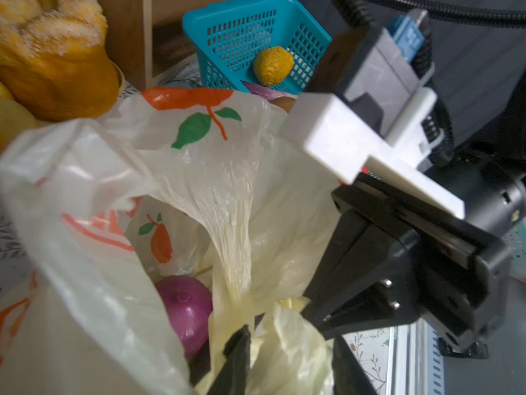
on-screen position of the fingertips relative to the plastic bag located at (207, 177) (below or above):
below
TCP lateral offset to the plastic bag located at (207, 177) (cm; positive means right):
-4.9
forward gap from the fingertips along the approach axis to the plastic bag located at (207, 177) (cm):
8.0
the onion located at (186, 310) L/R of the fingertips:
left
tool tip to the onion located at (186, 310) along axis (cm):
10.3
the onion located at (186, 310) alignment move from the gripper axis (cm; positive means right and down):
[-9.5, 9.0]
